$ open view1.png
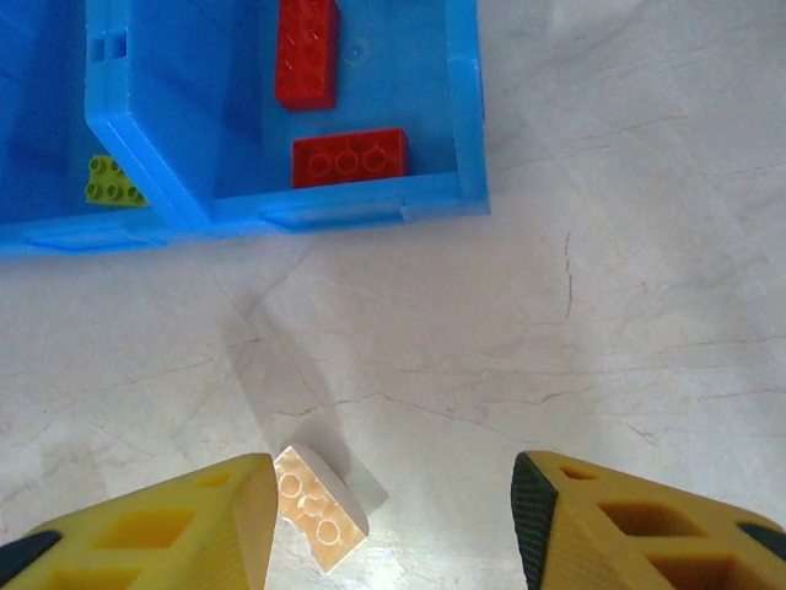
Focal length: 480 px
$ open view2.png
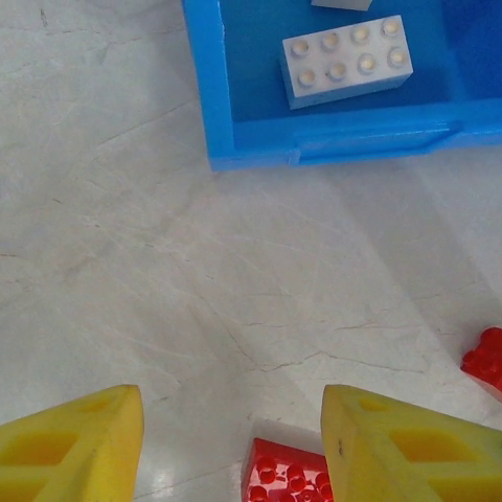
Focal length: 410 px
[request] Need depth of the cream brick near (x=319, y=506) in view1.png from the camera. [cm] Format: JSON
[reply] {"answer_cm": 26.2}
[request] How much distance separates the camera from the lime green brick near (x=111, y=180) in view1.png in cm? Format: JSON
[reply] {"answer_cm": 30.6}
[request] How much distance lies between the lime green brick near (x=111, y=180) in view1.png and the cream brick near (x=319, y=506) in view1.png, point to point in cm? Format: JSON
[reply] {"answer_cm": 23.9}
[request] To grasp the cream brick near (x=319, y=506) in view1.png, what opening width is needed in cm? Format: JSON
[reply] {"answer_cm": 3.5}
